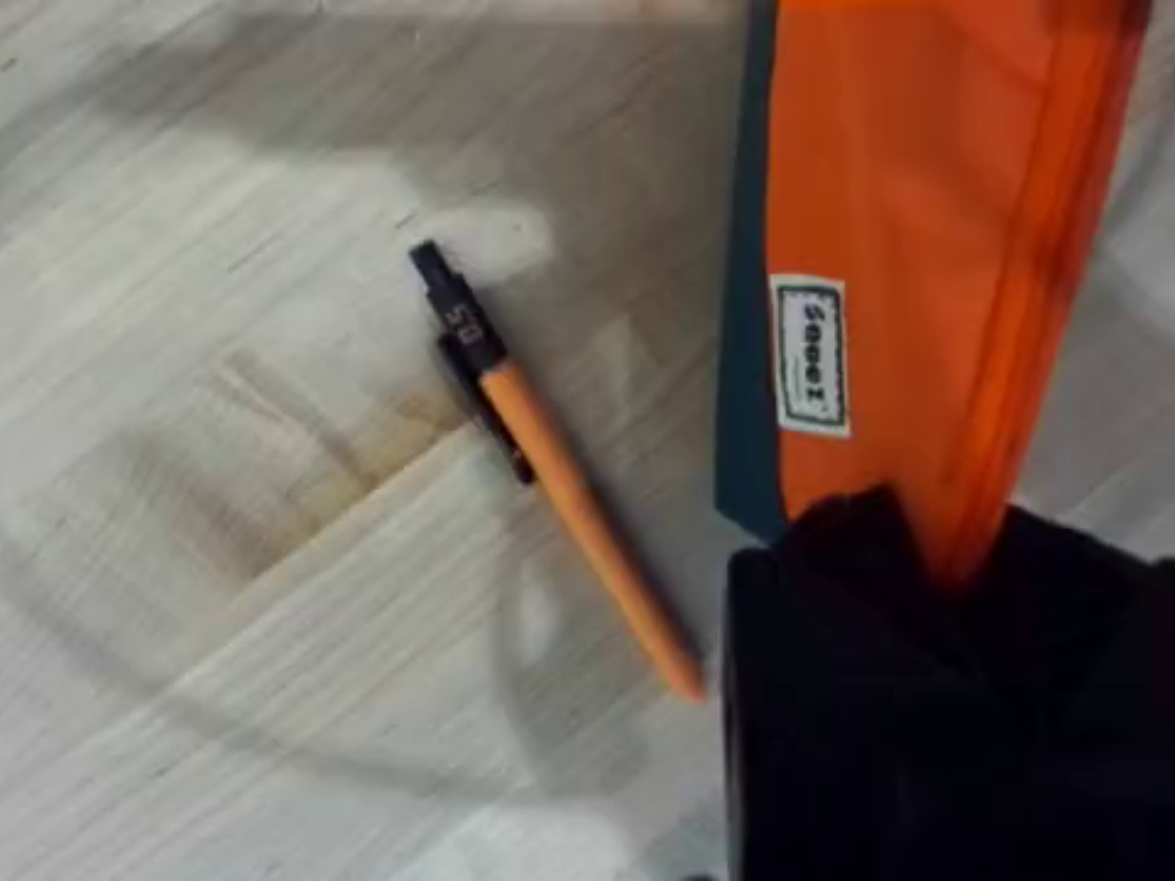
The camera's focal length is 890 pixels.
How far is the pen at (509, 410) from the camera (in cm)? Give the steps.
Real span ≈ 14.1 cm
Edges: (411, 250), (683, 695)
Span in pixels = sqrt((683 - 411)^2 + (695 - 250)^2) = 522 px
Distance from the camera = focal length * real span / span in pixels = 890 * 14.1 / 522 = 24.0 cm
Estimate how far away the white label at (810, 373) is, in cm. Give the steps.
Real span ≈ 3.3 cm
Edges: (807, 276), (813, 430)
Span in pixels = sqrt((813 - 807)^2 + (430 - 276)^2) = 154 px
Distance from the camera = focal length * real span / span in pixels = 890 * 3.3 / 154 = 19.1 cm
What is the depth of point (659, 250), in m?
0.231
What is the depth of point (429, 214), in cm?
21.5
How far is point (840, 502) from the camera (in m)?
0.177
